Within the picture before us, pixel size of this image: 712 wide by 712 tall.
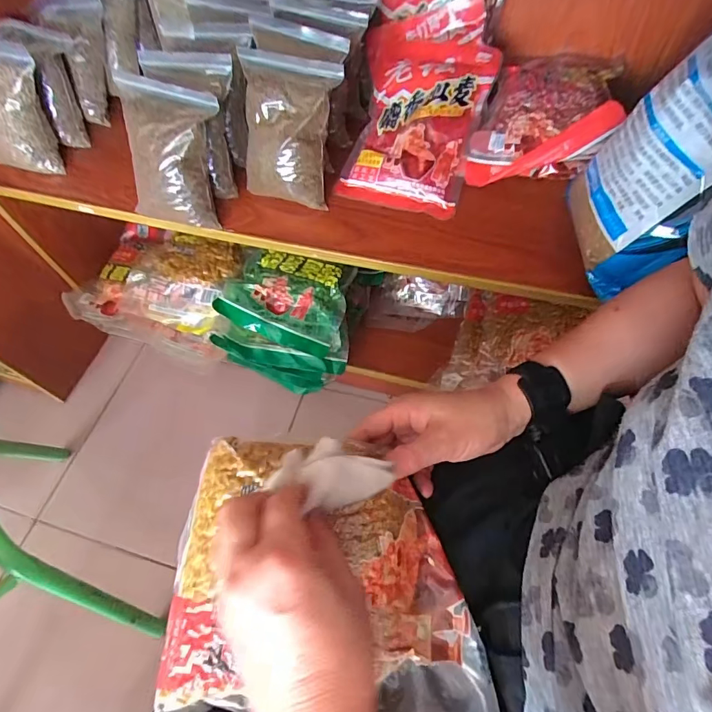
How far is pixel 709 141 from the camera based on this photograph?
1.226ft

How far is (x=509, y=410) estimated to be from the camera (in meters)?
0.341

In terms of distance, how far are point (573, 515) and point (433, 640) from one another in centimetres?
13.1

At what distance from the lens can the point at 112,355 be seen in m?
1.025

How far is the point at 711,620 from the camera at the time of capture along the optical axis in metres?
0.165

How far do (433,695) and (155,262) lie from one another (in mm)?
758

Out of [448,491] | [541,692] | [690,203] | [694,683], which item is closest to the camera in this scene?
[694,683]

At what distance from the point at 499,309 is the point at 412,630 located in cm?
49.0

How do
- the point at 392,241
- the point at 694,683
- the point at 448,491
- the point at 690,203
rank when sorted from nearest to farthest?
the point at 694,683, the point at 448,491, the point at 690,203, the point at 392,241

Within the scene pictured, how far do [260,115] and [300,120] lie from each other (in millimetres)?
56

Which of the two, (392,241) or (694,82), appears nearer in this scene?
(694,82)

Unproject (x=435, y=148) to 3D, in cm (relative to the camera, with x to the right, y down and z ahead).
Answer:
(10.7, -27.9, 57.9)

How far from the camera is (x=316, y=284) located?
0.682 meters

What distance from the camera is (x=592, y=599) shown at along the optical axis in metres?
0.245

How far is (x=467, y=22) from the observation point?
584 millimetres

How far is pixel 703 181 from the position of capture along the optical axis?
38.6 centimetres

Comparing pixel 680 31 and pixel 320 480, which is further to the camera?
pixel 680 31

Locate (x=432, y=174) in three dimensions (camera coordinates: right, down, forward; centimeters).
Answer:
(10.3, -24.3, 57.6)

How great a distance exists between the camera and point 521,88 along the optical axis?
57.0cm

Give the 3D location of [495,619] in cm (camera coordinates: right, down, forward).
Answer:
(10.2, 19.3, 31.6)

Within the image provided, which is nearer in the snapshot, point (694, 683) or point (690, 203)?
point (694, 683)

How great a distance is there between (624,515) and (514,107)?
524 millimetres

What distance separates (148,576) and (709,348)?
84.1 centimetres
